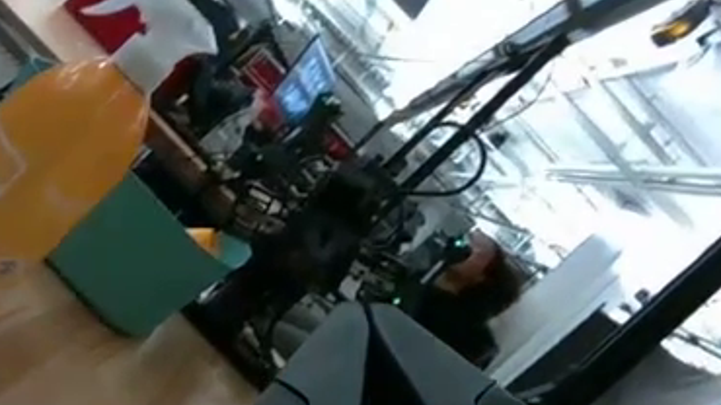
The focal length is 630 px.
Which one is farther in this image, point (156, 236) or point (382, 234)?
point (382, 234)

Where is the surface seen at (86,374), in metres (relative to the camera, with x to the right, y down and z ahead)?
(-0.219, 0.138, 0.483)

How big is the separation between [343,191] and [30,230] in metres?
0.32

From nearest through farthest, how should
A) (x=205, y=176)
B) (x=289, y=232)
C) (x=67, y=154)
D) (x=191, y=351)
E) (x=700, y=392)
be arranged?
(x=67, y=154) → (x=289, y=232) → (x=191, y=351) → (x=205, y=176) → (x=700, y=392)

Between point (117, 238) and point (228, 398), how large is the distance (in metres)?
0.24

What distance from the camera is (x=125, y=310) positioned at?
0.57 meters

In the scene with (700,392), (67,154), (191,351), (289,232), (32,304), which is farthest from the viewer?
(700,392)

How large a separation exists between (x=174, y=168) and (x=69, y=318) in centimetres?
135.7

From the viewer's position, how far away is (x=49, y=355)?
18.15 inches

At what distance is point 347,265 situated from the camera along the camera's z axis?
616 millimetres

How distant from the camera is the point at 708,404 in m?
2.75

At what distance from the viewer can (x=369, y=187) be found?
63.8 centimetres

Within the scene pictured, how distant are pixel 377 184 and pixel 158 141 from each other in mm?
1332

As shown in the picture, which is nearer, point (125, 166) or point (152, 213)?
point (125, 166)

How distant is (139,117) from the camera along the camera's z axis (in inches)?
16.08

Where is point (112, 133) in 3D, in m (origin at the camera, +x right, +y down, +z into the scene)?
(-0.158, -0.044, 0.391)

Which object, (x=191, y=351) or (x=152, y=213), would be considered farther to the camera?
(x=191, y=351)

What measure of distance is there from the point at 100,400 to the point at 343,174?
30.9 cm

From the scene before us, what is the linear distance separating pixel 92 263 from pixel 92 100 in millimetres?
231

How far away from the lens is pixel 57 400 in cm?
42.9

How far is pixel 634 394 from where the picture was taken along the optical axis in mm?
3284

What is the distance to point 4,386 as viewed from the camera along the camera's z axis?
1.289 ft

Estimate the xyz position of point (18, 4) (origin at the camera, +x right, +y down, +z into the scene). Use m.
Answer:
(-0.805, -0.466, 1.436)
